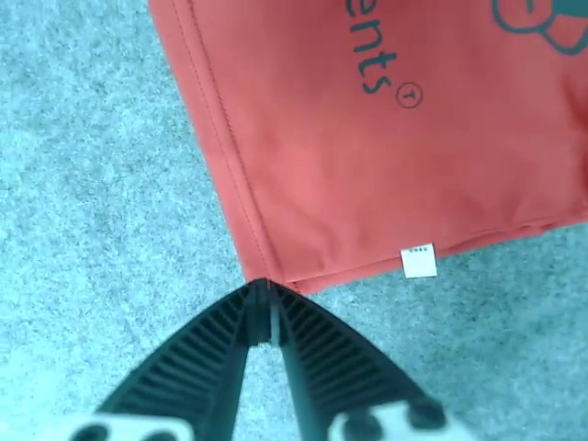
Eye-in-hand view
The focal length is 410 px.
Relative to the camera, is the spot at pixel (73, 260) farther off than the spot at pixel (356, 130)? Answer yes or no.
yes

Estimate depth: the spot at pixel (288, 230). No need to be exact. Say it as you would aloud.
twenty centimetres

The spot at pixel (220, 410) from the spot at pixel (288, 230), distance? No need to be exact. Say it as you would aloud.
twelve centimetres

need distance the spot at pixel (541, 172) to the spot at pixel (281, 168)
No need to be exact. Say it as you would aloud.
twelve centimetres

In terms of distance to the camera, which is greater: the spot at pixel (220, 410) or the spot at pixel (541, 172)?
the spot at pixel (541, 172)

